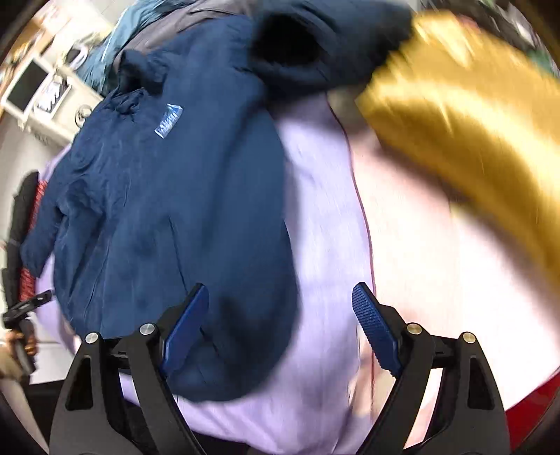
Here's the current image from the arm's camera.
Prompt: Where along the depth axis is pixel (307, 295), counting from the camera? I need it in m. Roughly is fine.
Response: about 0.16 meters

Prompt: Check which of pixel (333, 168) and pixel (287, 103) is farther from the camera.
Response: pixel (287, 103)

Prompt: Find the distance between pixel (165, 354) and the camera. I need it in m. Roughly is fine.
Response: about 0.06 meters

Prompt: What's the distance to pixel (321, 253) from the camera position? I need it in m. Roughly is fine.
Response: about 0.17 meters

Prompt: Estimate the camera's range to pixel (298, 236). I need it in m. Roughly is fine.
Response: about 0.18 meters

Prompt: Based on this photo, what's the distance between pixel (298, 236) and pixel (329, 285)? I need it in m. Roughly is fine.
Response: about 0.05 meters

